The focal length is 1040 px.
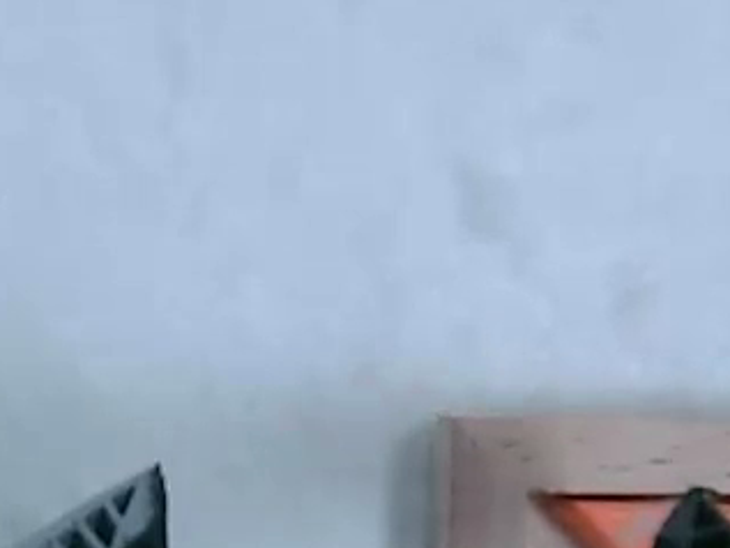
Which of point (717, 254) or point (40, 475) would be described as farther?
point (717, 254)

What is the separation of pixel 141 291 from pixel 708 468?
78 millimetres

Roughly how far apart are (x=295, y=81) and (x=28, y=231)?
0.04 metres

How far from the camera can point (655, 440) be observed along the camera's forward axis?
0.466ft

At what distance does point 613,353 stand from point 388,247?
3.5 centimetres

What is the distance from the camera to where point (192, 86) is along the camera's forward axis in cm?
14.2

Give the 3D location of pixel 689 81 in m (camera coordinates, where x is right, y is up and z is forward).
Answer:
(0.045, 0.027, 0.157)

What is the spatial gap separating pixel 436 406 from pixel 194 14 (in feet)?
0.21

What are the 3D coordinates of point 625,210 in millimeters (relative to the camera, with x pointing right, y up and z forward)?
(36, 9, 153)

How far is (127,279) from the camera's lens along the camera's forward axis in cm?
13.7

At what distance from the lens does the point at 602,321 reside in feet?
0.49

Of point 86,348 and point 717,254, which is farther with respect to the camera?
point 717,254

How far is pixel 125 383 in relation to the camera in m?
0.14

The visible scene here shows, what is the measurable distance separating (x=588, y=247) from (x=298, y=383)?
45 millimetres

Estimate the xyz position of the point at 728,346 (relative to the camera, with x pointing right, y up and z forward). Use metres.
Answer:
(0.050, -0.010, 0.154)

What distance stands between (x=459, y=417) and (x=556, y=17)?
5.8 centimetres

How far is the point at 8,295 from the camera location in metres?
0.13

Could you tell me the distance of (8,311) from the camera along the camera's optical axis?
13.3 cm

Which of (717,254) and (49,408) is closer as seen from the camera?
(49,408)

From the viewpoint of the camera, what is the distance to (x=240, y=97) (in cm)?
14.3

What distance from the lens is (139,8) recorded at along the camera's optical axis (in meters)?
0.14
